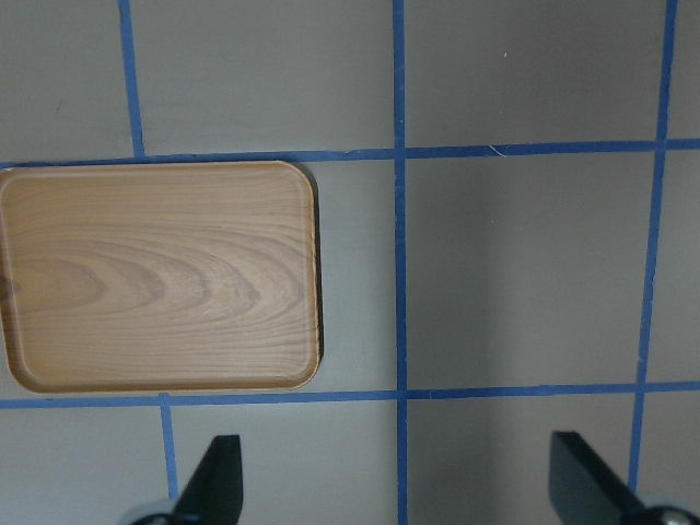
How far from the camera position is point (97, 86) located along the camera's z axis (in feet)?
1.511

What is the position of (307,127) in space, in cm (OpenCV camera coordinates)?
(-4.3, -12.4, 46.7)

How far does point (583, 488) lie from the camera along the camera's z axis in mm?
125

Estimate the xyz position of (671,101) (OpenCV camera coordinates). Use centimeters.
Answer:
(29.0, -14.7, 46.1)

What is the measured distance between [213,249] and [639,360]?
43.6 centimetres

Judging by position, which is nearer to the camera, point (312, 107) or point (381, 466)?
point (312, 107)

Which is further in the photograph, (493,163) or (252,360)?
(252,360)

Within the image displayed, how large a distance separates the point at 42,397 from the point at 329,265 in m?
0.326

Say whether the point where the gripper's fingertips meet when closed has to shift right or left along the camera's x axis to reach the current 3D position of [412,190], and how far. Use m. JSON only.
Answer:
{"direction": "right", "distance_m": 0.043}

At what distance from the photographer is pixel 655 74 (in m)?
0.457

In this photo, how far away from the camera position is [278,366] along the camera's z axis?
1.671 feet

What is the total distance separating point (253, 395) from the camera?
515 millimetres

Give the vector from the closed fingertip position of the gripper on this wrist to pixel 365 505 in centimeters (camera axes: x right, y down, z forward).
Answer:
(0.0, 20.2, 37.8)

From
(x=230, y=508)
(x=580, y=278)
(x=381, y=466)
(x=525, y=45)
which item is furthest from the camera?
(x=381, y=466)

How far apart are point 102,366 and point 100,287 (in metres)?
0.083

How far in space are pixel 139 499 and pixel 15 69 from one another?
0.443 meters

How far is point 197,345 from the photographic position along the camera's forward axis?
1.657 ft

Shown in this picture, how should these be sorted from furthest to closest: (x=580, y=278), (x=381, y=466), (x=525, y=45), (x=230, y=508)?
(x=381, y=466) → (x=580, y=278) → (x=525, y=45) → (x=230, y=508)

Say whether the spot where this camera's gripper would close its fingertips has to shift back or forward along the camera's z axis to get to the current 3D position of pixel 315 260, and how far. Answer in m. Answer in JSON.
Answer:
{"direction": "forward", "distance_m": 0.327}

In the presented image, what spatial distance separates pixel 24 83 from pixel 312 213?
287 mm

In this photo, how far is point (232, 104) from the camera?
0.463m

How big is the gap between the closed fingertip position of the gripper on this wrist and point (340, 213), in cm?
33.8

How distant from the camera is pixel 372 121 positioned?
1.529ft

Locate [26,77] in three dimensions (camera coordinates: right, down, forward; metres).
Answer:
(-0.299, -0.168, 0.459)

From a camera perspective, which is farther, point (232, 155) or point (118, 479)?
point (118, 479)

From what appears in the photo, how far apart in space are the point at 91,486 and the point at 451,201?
47.8cm

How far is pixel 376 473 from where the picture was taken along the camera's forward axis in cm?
53.1
